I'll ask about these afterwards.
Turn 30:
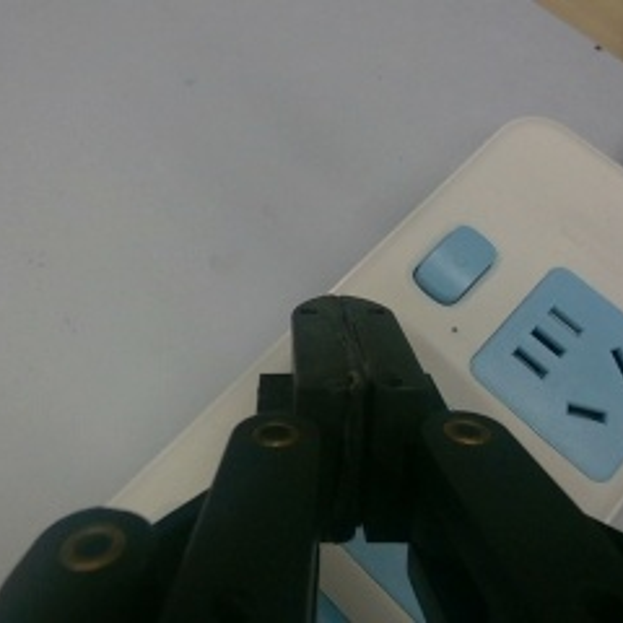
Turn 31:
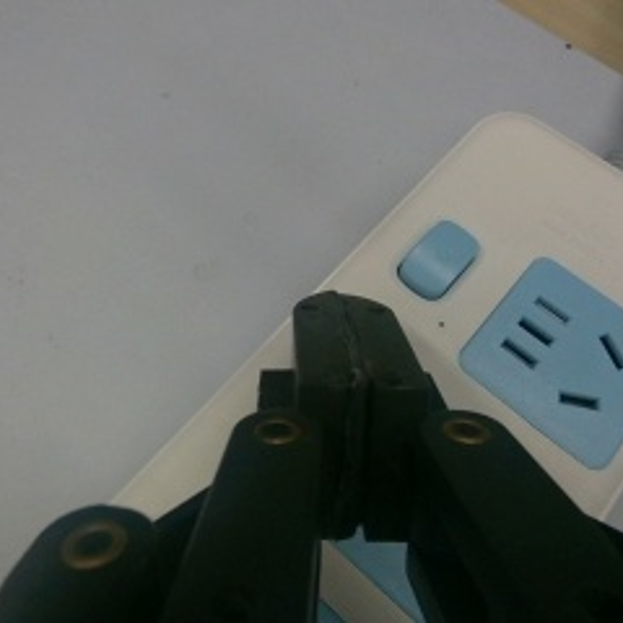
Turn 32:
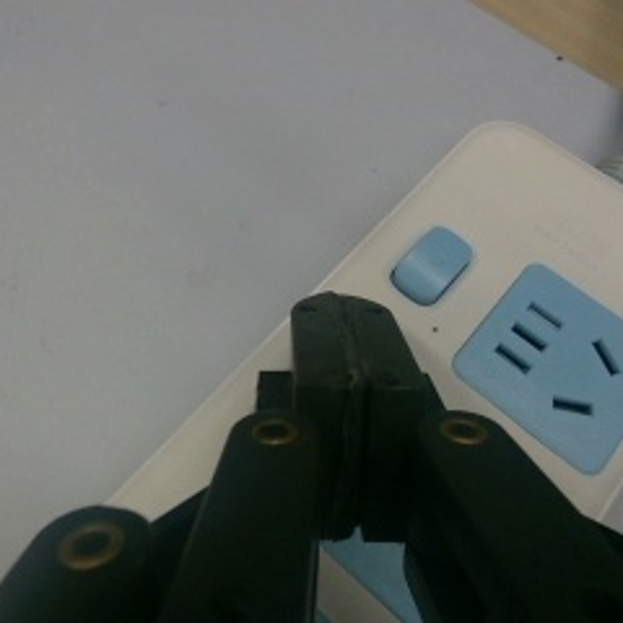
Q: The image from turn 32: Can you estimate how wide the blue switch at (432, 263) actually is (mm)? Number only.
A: 12
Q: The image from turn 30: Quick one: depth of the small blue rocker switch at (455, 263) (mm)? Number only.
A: 120
